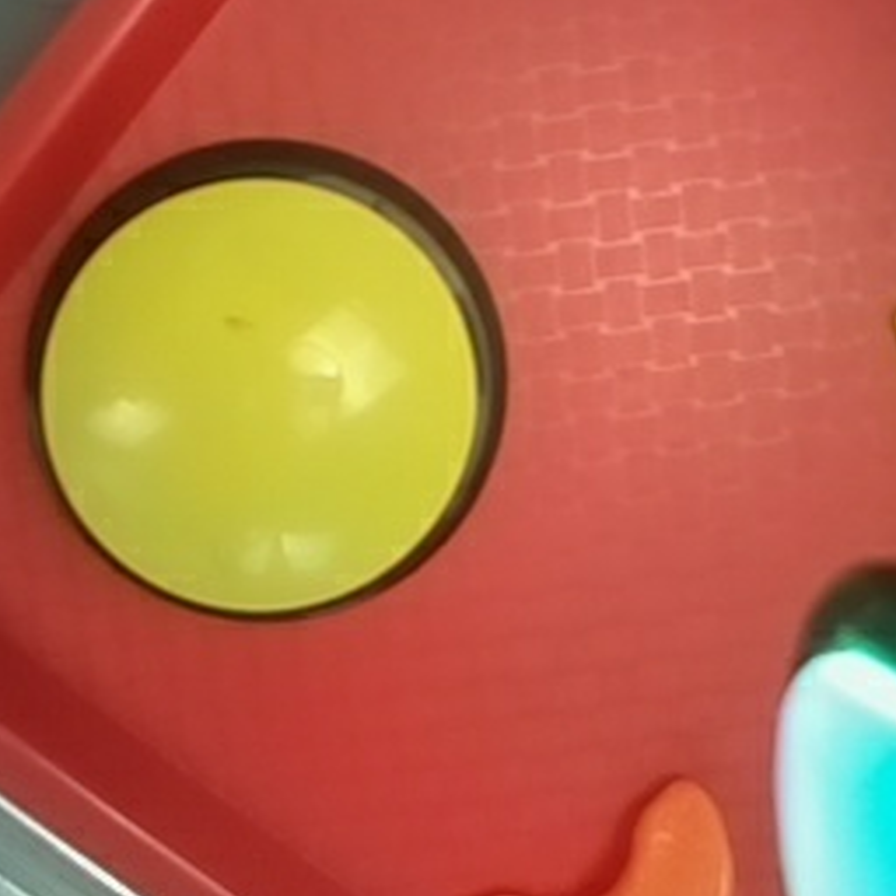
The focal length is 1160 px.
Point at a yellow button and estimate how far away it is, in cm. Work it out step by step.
Location: (257, 393)
Edges: (29, 379), (502, 379)
Size in the image = 502 - 29 = 473 px
Actual size ≈ 7.5 cm
Distance from the camera = focal length × actual size / size in the image = 1160 × 7.5 / 473 = 18.4 cm
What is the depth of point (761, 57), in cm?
21.6
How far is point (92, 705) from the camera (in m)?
0.218
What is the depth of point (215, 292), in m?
0.178
